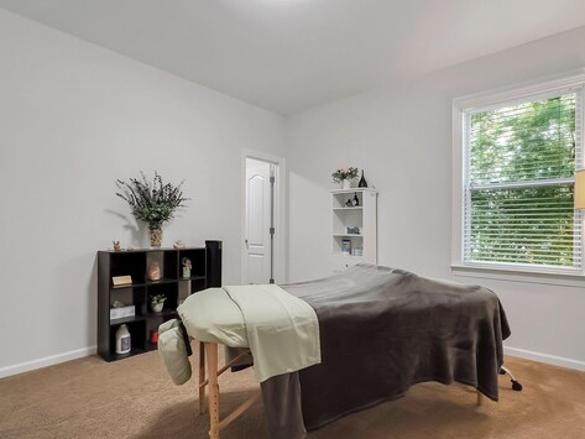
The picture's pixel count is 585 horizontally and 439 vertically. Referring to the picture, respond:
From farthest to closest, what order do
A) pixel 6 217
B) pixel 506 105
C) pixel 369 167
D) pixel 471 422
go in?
pixel 369 167 > pixel 506 105 > pixel 6 217 > pixel 471 422

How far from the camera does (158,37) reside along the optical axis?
3.05 meters

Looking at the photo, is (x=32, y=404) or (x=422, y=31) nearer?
(x=32, y=404)

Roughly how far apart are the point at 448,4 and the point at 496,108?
1162mm

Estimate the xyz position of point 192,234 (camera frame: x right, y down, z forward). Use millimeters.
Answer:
(-1114, 175, 3883)

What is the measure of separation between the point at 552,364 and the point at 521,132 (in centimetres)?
201

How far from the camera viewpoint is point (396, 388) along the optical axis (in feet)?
5.84

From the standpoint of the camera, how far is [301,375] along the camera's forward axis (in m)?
1.57

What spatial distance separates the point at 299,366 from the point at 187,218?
2686mm

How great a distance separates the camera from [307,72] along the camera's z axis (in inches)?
145

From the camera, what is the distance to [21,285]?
2717 millimetres

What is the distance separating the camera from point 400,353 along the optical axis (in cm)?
181

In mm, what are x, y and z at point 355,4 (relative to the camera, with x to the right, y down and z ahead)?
(455, -1534, 2558)

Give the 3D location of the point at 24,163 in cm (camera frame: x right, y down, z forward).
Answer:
(-209, -43, 277)

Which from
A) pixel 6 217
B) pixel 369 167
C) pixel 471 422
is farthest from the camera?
pixel 369 167

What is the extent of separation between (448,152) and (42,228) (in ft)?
12.1

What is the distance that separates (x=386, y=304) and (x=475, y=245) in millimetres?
1974

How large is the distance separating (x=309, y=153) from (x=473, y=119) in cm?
201

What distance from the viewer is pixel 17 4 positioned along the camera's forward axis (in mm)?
2658

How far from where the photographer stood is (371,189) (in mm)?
3944

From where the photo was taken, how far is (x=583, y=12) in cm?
264

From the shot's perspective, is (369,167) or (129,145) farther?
(369,167)

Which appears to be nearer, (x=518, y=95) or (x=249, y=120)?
(x=518, y=95)
